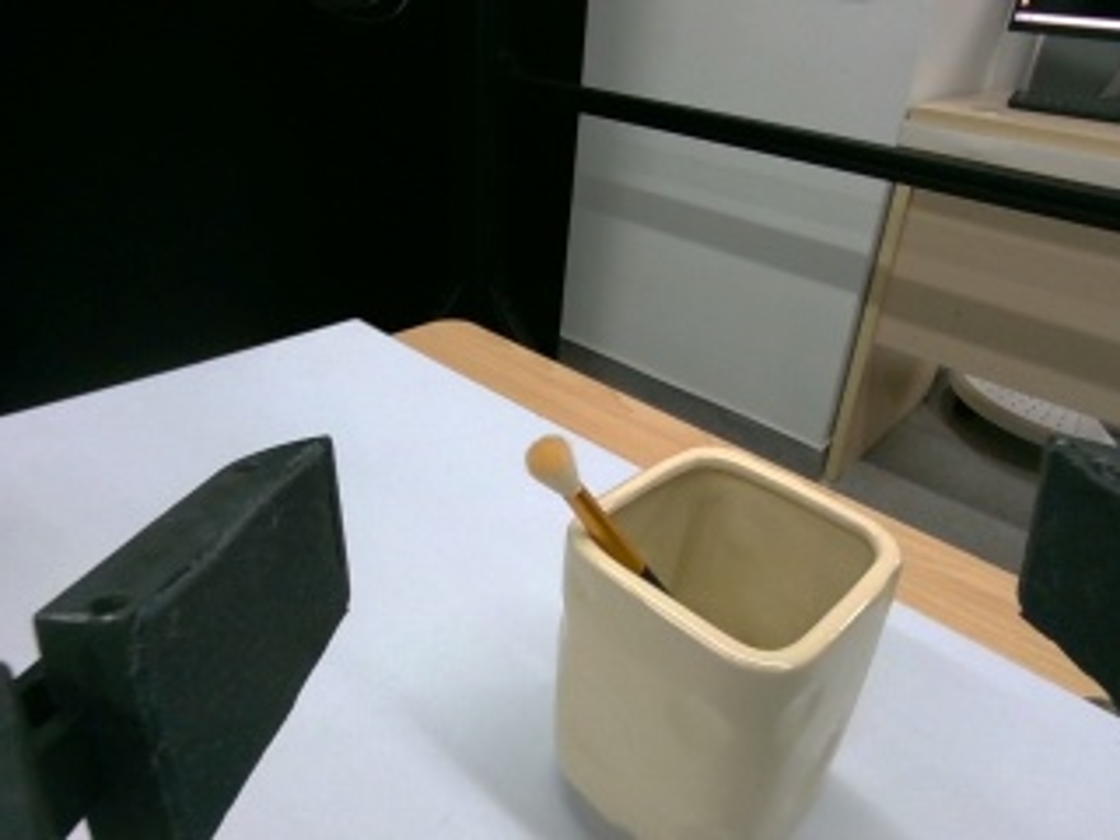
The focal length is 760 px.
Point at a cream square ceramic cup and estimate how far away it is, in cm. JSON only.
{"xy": [708, 673], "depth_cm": 18.8}
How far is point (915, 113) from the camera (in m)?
1.222
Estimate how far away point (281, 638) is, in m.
0.078
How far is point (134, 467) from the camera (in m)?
0.406
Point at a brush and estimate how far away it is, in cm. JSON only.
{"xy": [551, 456], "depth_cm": 20.2}
